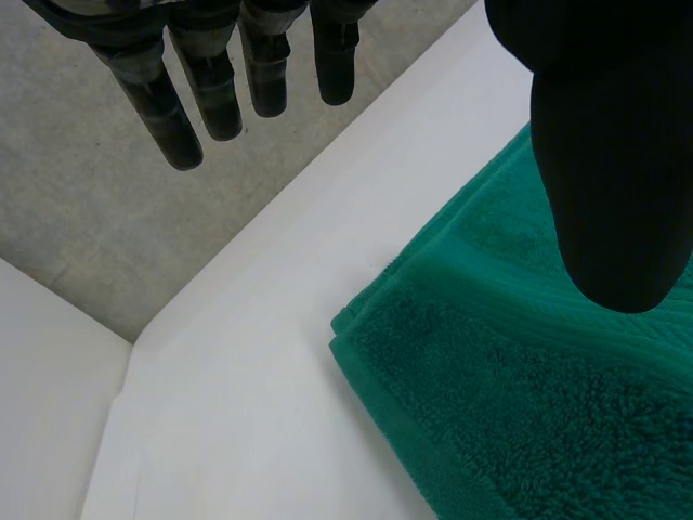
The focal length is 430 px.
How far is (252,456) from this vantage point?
25.3 centimetres

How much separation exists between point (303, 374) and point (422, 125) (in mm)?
296

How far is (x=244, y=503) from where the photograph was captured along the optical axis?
23.0 centimetres

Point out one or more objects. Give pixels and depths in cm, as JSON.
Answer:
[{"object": "bare white table", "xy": [250, 359], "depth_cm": 33.9}]

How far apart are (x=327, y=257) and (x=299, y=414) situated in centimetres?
15.6

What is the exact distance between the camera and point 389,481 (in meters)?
0.180

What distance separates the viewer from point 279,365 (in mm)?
303

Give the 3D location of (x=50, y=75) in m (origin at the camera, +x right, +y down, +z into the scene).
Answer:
(-0.373, -0.237, 0.528)

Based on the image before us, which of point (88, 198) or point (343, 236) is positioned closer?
point (343, 236)

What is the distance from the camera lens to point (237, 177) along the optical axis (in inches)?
25.27

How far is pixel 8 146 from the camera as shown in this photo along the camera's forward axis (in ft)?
1.762

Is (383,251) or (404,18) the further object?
(404,18)

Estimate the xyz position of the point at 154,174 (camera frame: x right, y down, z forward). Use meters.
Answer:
(-0.275, -0.126, 0.603)

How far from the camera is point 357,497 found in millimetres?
184

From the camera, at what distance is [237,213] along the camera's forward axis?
659 mm

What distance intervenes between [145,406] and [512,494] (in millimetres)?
384

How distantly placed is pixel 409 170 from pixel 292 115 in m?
0.322

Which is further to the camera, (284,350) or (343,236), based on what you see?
(343,236)
